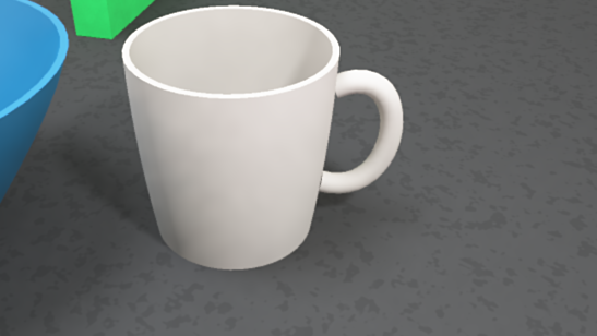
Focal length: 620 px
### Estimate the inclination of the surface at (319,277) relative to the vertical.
90°

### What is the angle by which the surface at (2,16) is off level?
67°

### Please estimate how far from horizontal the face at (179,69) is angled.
88°

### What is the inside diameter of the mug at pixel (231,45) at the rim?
3.3 inches

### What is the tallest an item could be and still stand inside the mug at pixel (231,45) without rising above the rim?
3.5 inches

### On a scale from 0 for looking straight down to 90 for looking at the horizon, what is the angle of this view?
55°

